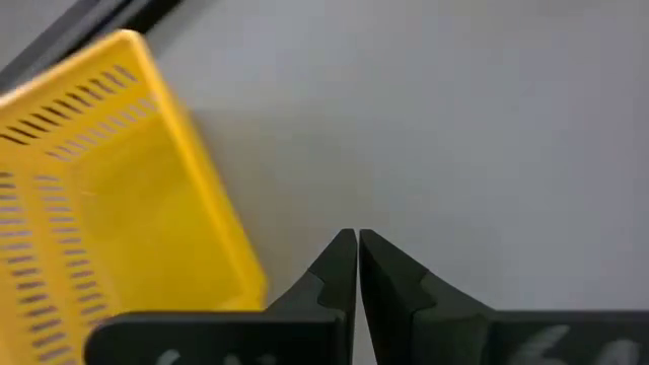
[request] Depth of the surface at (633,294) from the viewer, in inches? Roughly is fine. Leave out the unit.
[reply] 7
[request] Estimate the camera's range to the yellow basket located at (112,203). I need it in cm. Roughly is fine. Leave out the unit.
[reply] 20
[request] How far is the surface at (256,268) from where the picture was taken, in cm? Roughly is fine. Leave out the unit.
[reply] 17
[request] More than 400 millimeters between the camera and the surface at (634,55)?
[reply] no
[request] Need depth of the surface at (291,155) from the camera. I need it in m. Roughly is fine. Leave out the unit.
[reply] 0.19
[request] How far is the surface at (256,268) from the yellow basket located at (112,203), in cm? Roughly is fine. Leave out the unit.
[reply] 10
